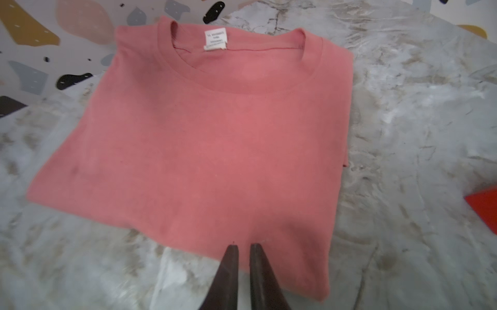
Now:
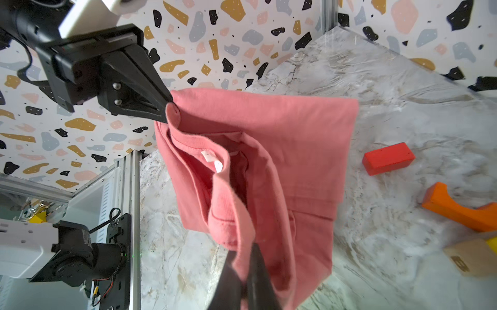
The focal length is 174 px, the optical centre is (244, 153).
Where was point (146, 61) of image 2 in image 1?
moved
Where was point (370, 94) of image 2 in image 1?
[420, 66]
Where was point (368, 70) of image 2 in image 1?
[402, 30]
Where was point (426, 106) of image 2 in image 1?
out of view
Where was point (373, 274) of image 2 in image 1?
out of view
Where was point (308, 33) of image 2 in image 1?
out of view
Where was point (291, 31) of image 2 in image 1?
out of view
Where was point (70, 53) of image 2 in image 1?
out of view
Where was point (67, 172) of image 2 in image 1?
out of view
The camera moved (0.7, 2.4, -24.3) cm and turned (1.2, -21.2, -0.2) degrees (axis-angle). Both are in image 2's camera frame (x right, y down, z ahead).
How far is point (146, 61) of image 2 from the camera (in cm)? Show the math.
Same point in image 1: it moved, so can't triangulate
Estimated depth ≈ 17.4 cm
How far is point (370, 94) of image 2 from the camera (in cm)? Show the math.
Same point in image 1: (420, 66)
Lens distortion: small, but non-square pixels can throw off triangulation
Estimated depth ≈ 36.0 cm
